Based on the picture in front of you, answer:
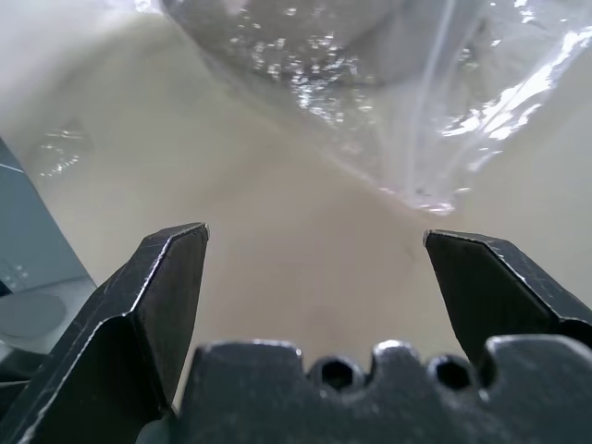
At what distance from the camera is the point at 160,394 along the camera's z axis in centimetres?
6.4

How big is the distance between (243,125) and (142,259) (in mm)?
178

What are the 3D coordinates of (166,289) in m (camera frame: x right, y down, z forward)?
(-0.024, 0.013, 0.069)

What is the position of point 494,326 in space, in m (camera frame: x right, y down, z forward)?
(0.041, 0.021, 0.072)

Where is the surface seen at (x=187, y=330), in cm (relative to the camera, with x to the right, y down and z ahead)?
(-2.3, 2.4, 8.1)

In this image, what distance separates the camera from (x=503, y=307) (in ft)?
0.227

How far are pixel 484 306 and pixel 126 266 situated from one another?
72 mm

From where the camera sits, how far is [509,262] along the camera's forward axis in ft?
0.228

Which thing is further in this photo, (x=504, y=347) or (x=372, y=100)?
(x=372, y=100)

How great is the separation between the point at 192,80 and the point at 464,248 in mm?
244

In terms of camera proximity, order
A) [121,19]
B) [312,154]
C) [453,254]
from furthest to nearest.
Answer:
[121,19] > [312,154] > [453,254]

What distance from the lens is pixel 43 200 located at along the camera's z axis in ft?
0.797

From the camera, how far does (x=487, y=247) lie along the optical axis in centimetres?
7.4

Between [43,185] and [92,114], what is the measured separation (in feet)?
0.211

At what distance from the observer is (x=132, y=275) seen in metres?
0.065

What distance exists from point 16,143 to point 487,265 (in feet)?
1.024

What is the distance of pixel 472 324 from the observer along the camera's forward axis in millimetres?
80

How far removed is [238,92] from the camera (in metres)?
0.247

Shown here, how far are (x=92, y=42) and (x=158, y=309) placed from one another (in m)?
0.315

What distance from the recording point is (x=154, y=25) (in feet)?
0.960

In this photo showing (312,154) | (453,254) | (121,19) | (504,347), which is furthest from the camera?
(121,19)

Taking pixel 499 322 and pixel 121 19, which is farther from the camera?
pixel 121 19

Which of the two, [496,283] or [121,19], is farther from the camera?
[121,19]
